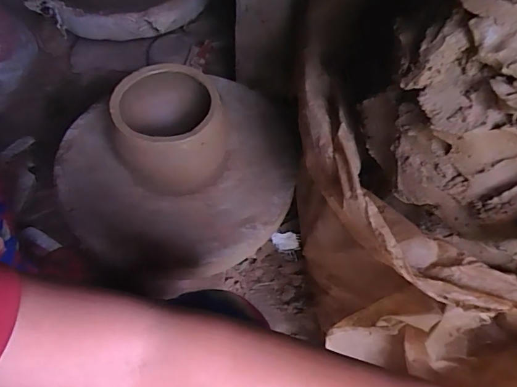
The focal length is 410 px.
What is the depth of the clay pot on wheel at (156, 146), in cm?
56.7
